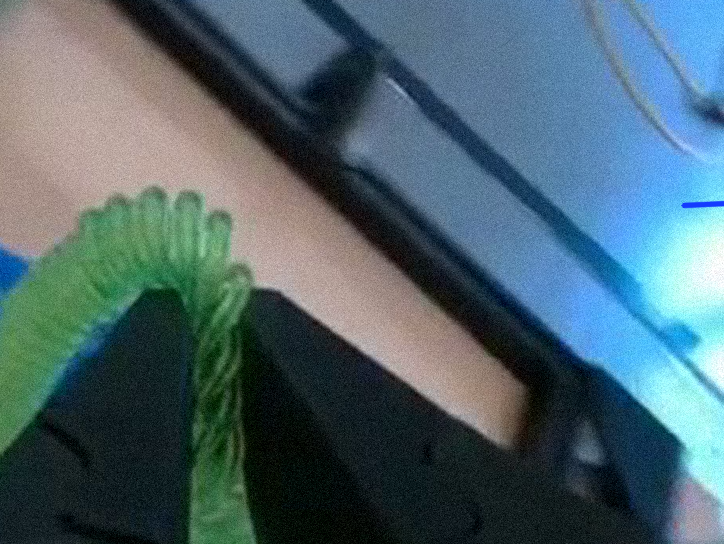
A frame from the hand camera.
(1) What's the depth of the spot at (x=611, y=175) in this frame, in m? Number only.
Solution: 2.35
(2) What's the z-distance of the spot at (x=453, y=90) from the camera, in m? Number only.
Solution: 2.12
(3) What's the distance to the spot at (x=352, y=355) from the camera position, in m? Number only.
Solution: 0.09
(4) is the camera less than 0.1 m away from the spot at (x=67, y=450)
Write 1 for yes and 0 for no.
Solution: 1
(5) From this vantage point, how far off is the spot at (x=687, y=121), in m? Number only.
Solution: 2.64
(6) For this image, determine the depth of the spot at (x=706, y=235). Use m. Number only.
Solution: 2.49
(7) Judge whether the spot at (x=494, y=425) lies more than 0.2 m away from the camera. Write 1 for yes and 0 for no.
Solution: 1
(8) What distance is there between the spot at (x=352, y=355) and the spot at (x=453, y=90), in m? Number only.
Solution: 2.07
